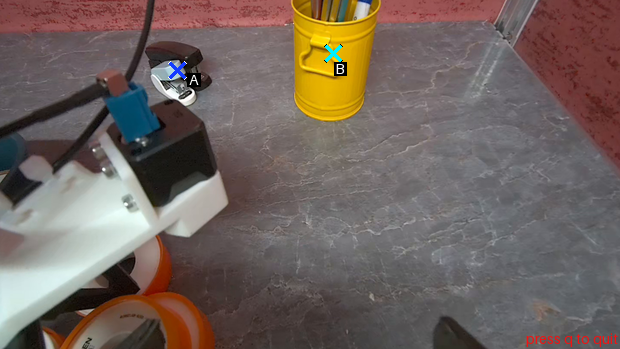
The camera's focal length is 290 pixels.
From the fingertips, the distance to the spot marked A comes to 33.9 cm.
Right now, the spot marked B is 25.6 cm from the gripper tips.
